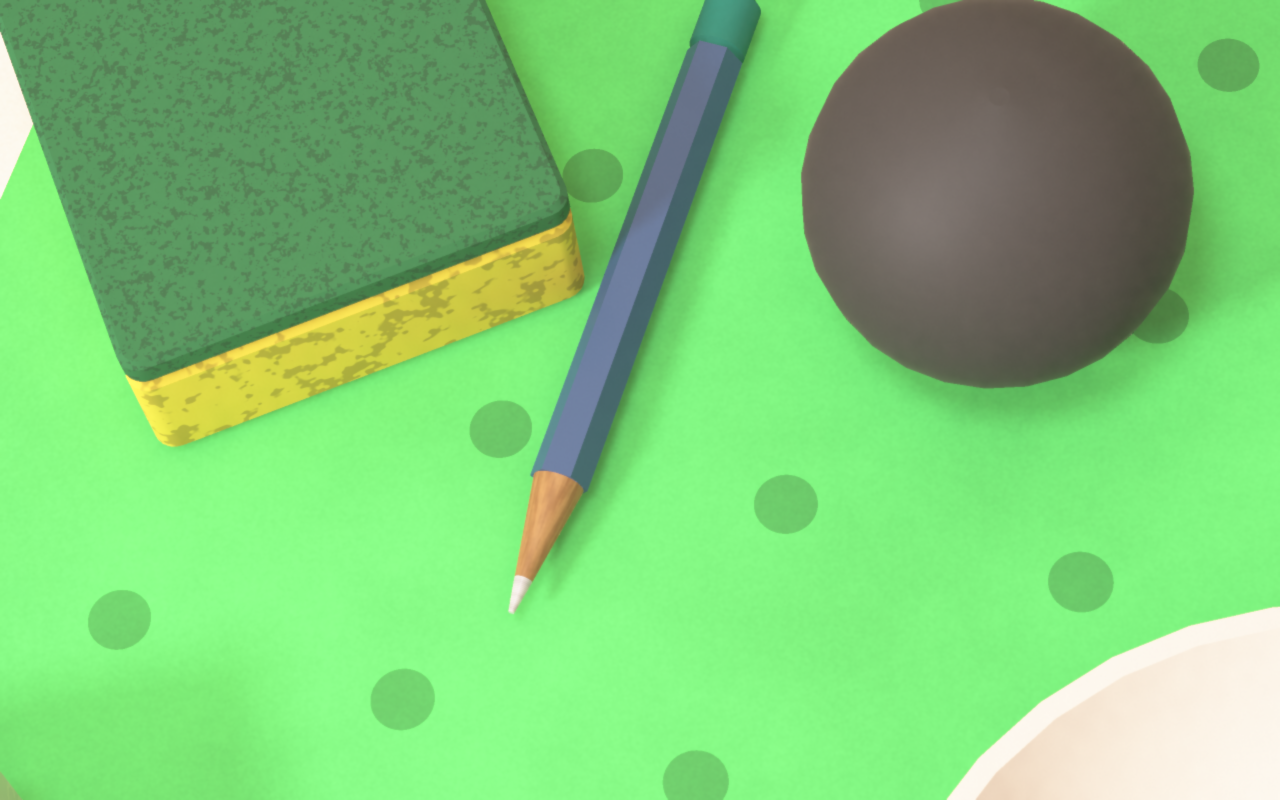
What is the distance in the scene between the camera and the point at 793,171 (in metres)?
0.537

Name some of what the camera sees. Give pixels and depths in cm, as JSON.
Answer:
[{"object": "pencil", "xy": [633, 278], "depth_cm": 52.2}]

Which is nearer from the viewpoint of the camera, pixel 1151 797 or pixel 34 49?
pixel 1151 797

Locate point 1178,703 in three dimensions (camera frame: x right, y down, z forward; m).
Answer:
(0.073, 0.041, 0.470)

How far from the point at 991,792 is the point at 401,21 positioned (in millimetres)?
149

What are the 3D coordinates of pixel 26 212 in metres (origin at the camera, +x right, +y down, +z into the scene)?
(-0.097, -0.030, 0.545)

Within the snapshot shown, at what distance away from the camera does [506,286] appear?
1.700 ft

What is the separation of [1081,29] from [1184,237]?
0.109 ft

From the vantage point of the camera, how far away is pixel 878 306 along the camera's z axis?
48.7 centimetres

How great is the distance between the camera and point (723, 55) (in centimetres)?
53.7

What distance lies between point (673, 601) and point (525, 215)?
0.061 meters

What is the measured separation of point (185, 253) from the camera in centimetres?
50.5

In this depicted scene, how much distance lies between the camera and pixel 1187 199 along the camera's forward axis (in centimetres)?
49.1

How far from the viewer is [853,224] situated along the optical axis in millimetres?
484

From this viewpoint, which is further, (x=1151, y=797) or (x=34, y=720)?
(x=34, y=720)

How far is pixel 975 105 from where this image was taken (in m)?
0.475

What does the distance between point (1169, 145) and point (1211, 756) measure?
0.086m
